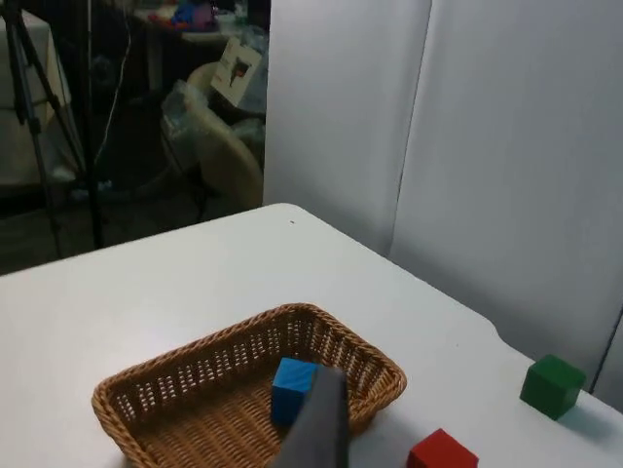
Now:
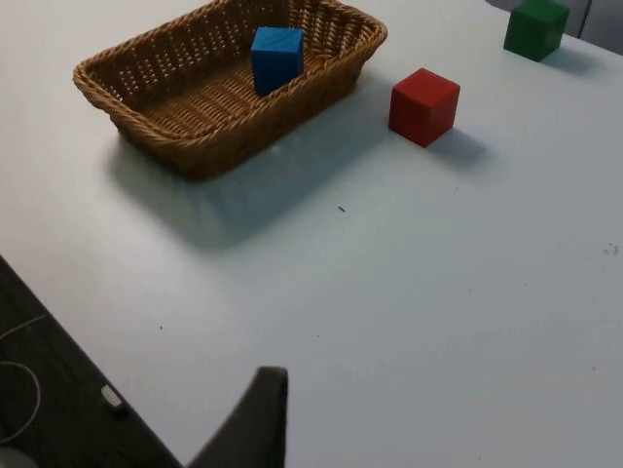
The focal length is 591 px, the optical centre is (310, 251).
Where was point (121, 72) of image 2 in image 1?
[141, 389]
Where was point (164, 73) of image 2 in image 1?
[184, 389]
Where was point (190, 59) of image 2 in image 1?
[211, 375]
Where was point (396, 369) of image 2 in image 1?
out of view
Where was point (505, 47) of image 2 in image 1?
[522, 397]
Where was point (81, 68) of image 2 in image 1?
[102, 389]
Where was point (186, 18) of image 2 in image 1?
[215, 337]
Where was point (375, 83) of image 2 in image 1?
[391, 420]
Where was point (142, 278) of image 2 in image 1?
out of view
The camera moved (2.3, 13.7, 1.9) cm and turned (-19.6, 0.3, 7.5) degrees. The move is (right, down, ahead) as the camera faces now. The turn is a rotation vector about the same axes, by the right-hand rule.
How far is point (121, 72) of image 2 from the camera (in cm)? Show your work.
In image 1: (141, 389)
Lens distortion: small
Without the rotation = (141, 389) rotated by (19.6, -0.3, -7.5) degrees = (148, 205)
Parallax in y = 205 - 72 = 133 px
Pixels from centre = 205 - 251 = -46 px
Depth = (focal length * move down - pixels from centre * move ahead) / parallax = (591 * 13.7 - (-46) * 1.9) / 133 = (8096.7 - (-87.4)) / 133 = 8184.1 / 133 = 61.5 cm
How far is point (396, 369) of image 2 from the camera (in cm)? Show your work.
In image 1: out of view, so can't triangulate
Depth by eye ~ 43.7 cm
